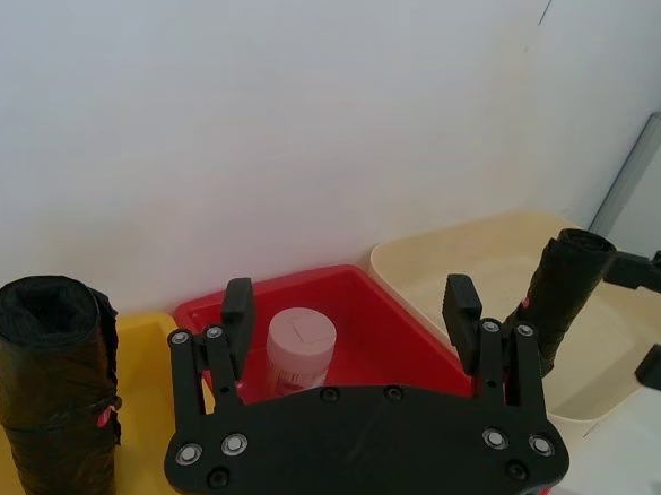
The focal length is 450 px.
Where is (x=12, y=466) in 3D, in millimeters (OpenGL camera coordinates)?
(-211, -145, -294)

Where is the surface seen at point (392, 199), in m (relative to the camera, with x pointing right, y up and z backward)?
(0.064, 0.049, -0.460)

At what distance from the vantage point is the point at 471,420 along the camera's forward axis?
10.8 cm

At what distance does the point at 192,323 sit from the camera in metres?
0.347

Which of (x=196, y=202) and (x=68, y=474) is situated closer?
(x=68, y=474)

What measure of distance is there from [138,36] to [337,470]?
0.241 metres

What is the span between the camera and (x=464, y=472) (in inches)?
3.75

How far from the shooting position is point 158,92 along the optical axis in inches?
10.30

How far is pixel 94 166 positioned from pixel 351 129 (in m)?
0.200

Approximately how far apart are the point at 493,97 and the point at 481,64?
0.052 m

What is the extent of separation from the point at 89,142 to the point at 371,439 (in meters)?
0.232

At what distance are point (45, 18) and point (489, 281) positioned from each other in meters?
0.588

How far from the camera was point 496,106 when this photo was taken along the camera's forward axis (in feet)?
1.564

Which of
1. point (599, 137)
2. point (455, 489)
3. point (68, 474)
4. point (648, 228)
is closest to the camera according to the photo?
point (455, 489)

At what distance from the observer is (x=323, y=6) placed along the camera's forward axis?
0.979ft

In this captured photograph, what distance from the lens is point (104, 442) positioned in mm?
241

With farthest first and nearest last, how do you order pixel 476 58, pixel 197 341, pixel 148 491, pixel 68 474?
pixel 476 58
pixel 148 491
pixel 68 474
pixel 197 341

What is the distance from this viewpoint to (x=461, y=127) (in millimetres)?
464

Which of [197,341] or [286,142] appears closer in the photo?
[197,341]

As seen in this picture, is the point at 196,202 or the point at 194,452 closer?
the point at 194,452

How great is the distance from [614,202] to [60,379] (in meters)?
0.942

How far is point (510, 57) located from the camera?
0.439 metres

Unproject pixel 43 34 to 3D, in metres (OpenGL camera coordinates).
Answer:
(-0.138, 0.102, -0.215)
